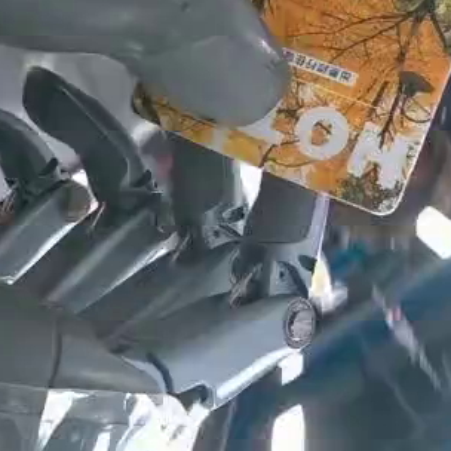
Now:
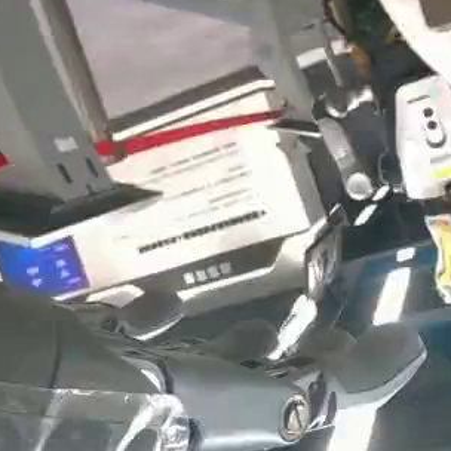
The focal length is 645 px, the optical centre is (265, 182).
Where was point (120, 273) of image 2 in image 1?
hidden
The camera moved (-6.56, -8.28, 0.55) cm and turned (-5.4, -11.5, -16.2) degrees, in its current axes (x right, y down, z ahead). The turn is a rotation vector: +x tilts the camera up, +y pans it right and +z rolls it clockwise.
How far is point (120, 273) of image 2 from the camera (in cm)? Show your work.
Same point in image 1: hidden, so can't triangulate
Estimated depth ≈ 751.4 cm
